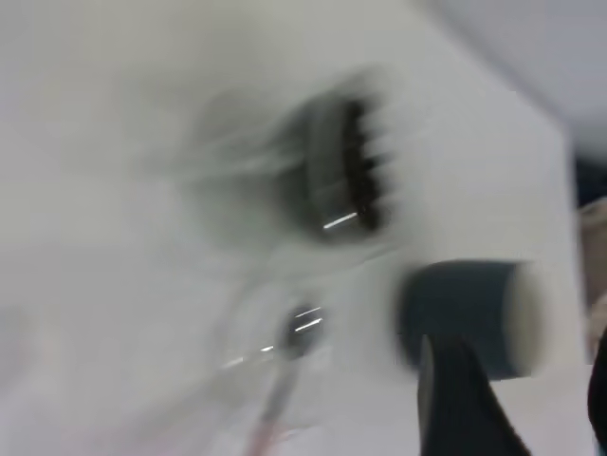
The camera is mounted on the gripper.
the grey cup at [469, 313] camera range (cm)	40.4
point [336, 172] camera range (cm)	28.4
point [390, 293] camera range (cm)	44.9
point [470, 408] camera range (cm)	9.2
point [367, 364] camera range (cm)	41.5
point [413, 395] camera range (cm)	46.0
